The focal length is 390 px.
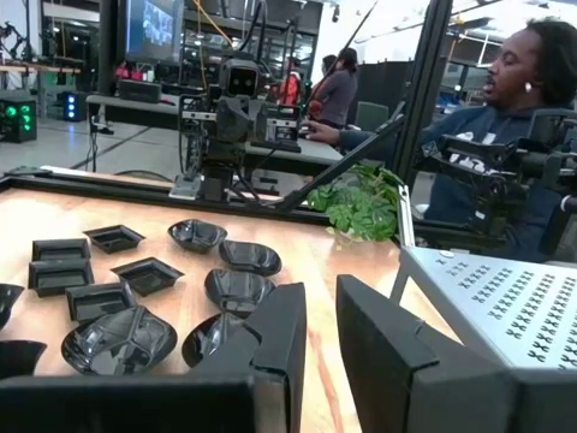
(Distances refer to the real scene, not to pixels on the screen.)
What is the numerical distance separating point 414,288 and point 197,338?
1.146 ft

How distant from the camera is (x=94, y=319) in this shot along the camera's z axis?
368 millimetres

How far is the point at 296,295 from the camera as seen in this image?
9.1cm

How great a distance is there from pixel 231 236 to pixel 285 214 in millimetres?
155

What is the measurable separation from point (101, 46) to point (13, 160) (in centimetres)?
327.2

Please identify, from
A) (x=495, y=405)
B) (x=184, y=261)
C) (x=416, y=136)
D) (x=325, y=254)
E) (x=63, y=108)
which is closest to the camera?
(x=495, y=405)

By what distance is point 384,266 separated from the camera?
641mm

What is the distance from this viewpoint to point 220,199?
759 mm

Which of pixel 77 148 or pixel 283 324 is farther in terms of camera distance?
pixel 77 148

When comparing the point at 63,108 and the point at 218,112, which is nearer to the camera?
the point at 218,112

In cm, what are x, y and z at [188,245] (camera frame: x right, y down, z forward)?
(-14.6, 4.3, 56.2)

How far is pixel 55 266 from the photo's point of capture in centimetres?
44.3

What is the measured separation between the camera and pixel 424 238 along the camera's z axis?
83.4cm

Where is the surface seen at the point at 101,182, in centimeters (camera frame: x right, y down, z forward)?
(-37.2, -6.8, 76.4)

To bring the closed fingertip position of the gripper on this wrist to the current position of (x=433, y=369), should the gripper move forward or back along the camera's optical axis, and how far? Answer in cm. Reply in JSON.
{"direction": "back", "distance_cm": 5.2}

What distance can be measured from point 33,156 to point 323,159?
3735 millimetres

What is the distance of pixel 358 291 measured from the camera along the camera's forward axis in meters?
0.09

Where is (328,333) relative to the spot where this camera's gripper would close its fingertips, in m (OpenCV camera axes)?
(0.036, 0.109, 0.318)

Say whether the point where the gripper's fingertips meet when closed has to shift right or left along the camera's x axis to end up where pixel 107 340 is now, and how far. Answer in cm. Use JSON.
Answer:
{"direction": "left", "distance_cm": 15.5}

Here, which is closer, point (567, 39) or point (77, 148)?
point (567, 39)

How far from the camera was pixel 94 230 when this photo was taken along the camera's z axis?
54.7 cm

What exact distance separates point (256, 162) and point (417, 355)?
1095mm

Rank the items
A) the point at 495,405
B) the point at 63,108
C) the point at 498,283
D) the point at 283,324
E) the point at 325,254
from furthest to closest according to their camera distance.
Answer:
the point at 63,108
the point at 325,254
the point at 498,283
the point at 283,324
the point at 495,405

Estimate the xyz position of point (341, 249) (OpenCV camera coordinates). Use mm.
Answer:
(92, 57, 675)

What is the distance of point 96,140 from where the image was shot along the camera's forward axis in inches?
52.73

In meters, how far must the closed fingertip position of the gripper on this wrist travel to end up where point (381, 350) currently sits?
0.04

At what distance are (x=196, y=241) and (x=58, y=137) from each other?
16.787ft
